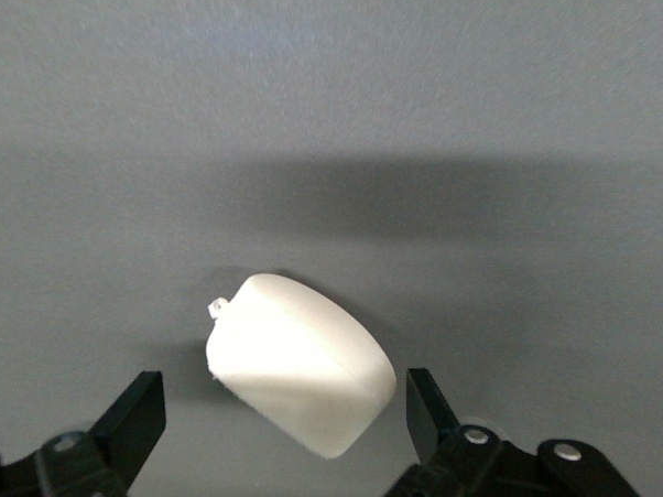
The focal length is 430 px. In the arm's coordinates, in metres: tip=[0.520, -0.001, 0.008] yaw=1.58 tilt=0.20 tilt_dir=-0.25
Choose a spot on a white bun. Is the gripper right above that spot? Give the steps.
White bun: pixel (301, 366)
Going straight down, the gripper lands at: (287, 398)
Offset right in the image ~ 0.008 m
Offset up in the image ~ 0.028 m
Image right, in the arm's axes = (cos(yaw), sin(yaw)) = (cos(1.58), sin(1.58)) = (-0.009, 1.000)
Image up, in the arm's axes = (-sin(yaw), cos(yaw)) = (-1.000, -0.009)
Move = offset right * image right + offset up * image up = 0.008 * (-0.009, 1.000) + 0.028 * (-1.000, -0.009) = (-0.028, 0.008) m
New position = tip + move = (0.520, -0.001) + (-0.028, 0.008) = (0.492, 0.007) m
Length of the move = sqrt((-0.028)**2 + 0.008**2) = 0.029 m
Lined up (within 0.02 m)? 0.029 >= 0.02, so no
